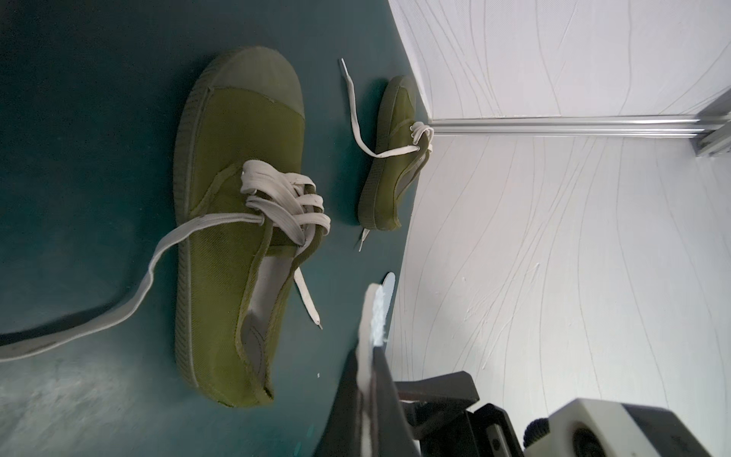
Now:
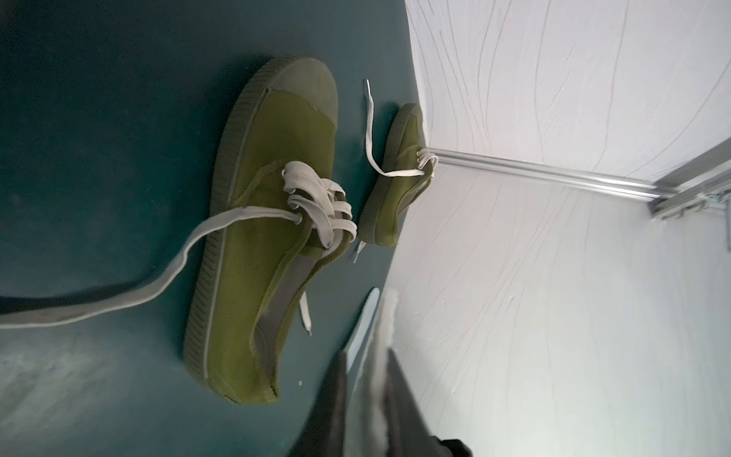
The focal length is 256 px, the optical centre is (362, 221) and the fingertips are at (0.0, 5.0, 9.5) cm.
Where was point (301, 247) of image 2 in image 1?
[266, 248]
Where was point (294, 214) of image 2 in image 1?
[256, 216]
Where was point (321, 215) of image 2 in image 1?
[282, 213]
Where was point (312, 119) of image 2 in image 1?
[270, 112]
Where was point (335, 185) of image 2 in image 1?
[303, 178]
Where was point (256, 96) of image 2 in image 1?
[199, 99]
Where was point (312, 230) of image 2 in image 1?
[273, 230]
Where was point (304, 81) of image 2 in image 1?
[251, 73]
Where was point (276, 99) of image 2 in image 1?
[221, 98]
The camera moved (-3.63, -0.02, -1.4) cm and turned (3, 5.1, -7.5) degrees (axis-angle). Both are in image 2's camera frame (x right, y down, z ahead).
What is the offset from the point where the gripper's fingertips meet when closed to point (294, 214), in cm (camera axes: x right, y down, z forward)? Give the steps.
Same point in image 1: (256, 216)
Lens distortion: small
Corrected for the turn = (256, 216) rotated by (-3, -5.1, 7.5) degrees = (229, 214)
Parallax in x = 229 - 294 = -65 px
Pixels from centre = 229 - 362 = -133 px
Depth = (focal length * move right - pixels from centre * move ahead) / parallax = (256 * (-3.63) - (-133) * (-1.4)) / (-65) = (-929.28 - 186.2) / (-65) = -1115.48 / (-65) = 17.2 cm
Right of the camera = (x - centre x) * depth / focal length = (294 - 362) * 17.2 / 256 = -4.6 cm
Down from the camera = (y - centre y) * depth / focal length = (214 - 221) * 17.2 / 256 = -0.5 cm
From the fingertips = (right, down, depth) - fingertips = (-4.6, -0.5, 17.2) - (0.0, 5.0, 9.5) = (-4.6, -5.5, 7.7) cm
Is that point where the fingertips would close? no
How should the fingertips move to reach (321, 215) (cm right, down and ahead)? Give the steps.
Same point in image 1: (282, 213)
Lens distortion: small
Corrected for the turn = (282, 213) rotated by (-3, -5.1, 7.5) degrees = (257, 214)
Parallax in x = 257 - 321 = -64 px
Pixels from centre = 257 - 362 = -105 px
Depth = (focal length * move right - pixels from centre * move ahead) / parallax = (256 * (-3.63) - (-105) * (-1.4)) / (-64) = (-929.28 - 147) / (-64) = -1076.28 / (-64) = 16.8 cm
Right of the camera = (x - centre x) * depth / focal length = (321 - 362) * 16.8 / 256 = -2.7 cm
Down from the camera = (y - centre y) * depth / focal length = (215 - 221) * 16.8 / 256 = -0.4 cm
From the fingertips = (right, down, depth) - fingertips = (-2.7, -0.4, 16.8) - (0.0, 5.0, 9.5) = (-2.7, -5.4, 7.3) cm
Is that point where the fingertips would close? no
